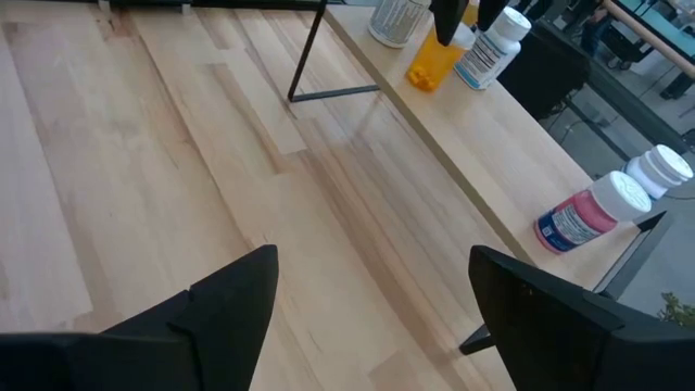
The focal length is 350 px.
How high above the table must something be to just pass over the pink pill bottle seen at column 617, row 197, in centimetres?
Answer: 22.3 centimeters
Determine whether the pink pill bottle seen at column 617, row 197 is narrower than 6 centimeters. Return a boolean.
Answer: true
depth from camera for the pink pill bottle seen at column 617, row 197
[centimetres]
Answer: 26.3 centimeters
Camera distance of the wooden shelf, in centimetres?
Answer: 36.7 centimeters
